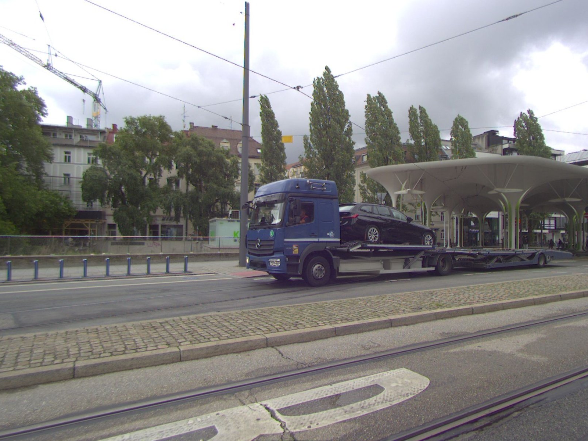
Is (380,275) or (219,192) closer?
(380,275)

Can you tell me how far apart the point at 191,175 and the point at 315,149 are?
67.6 ft

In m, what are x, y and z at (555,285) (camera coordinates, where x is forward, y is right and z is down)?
(8.75, 6.42, 1.54)

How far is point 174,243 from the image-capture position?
49.7 metres

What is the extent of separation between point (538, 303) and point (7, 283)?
44.2 feet

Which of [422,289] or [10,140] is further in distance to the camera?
[10,140]

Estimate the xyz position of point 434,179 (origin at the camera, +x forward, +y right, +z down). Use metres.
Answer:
(35.87, 14.00, -3.97)

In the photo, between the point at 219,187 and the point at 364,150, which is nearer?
the point at 219,187

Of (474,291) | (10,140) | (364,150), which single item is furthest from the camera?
(364,150)

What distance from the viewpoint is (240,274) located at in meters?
12.6

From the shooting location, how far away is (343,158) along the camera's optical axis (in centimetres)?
5861

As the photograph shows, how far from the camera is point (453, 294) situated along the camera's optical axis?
7.51 m

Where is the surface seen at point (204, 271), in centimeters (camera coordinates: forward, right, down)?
(1401, -345, 189)

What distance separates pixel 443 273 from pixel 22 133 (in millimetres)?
48234

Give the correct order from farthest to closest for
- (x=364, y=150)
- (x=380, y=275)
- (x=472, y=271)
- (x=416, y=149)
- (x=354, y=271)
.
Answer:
(x=364, y=150) → (x=416, y=149) → (x=472, y=271) → (x=380, y=275) → (x=354, y=271)

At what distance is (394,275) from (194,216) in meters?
42.3

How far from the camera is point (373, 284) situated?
988cm

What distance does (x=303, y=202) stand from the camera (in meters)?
10.4

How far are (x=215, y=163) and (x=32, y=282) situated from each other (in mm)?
40301

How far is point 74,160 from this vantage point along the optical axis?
58099 mm

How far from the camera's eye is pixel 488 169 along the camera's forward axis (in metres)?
29.9

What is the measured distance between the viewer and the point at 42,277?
474 inches

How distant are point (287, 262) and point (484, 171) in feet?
86.9
